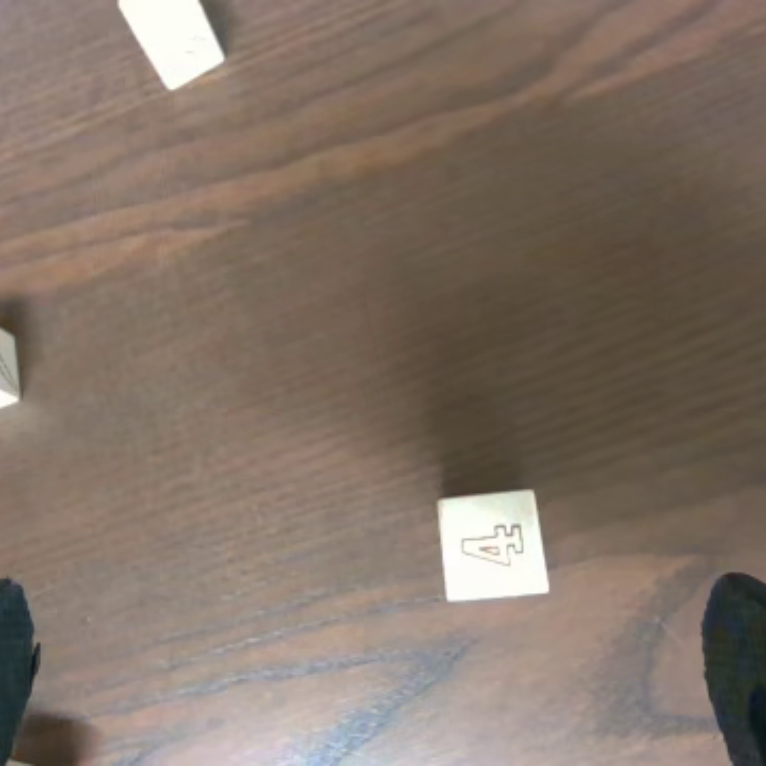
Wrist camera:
I need the width of the block near (x=488, y=522).
~1.1 inches
